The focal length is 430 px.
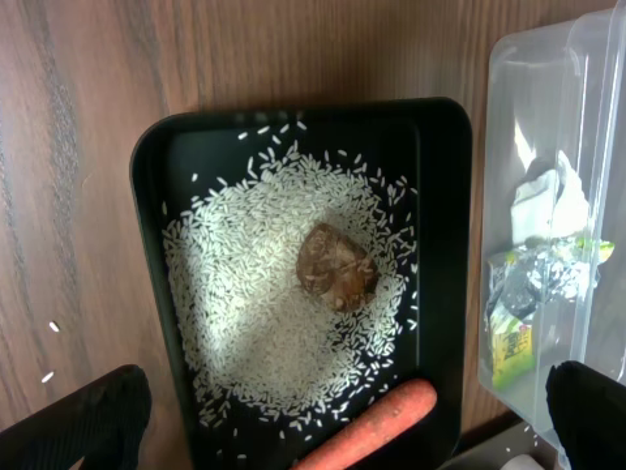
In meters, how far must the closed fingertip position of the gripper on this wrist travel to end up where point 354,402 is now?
0.237

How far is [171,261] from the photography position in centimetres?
23.3

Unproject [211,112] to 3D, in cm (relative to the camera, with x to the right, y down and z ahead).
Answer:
(-5.2, -6.3, 22.5)

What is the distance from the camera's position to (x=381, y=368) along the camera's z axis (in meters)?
0.316

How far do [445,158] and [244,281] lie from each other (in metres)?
0.146

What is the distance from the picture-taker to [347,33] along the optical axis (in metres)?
0.243

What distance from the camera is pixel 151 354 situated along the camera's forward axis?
244mm

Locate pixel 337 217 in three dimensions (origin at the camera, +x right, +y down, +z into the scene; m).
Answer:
(0.016, -0.011, 0.267)

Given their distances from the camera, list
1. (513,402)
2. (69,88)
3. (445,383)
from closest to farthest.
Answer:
(69,88) < (445,383) < (513,402)

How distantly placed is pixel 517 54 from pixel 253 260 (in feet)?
0.727

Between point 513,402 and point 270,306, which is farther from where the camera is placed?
point 513,402

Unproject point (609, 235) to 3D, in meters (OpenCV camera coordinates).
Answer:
(0.249, 0.001, 0.332)

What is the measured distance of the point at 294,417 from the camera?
29.3 centimetres

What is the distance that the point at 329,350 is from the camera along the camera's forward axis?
291 mm

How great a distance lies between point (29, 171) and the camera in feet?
0.659

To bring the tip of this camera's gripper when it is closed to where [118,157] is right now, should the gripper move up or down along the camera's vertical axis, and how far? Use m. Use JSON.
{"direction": "up", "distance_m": 0.072}

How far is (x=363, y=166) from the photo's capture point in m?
0.265

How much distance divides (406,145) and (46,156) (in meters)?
0.197

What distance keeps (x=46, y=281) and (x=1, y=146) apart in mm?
64

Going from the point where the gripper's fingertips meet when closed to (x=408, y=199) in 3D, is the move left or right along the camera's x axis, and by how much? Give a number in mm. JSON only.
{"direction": "right", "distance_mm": 59}

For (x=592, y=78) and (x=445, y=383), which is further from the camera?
(x=445, y=383)

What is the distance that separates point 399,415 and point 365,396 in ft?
0.093

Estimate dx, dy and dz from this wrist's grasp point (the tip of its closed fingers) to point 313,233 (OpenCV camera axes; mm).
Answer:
(-7, -35, 152)

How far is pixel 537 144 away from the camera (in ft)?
0.961

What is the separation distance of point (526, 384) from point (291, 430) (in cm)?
20.7

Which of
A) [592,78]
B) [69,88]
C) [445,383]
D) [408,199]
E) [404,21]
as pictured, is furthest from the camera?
[445,383]
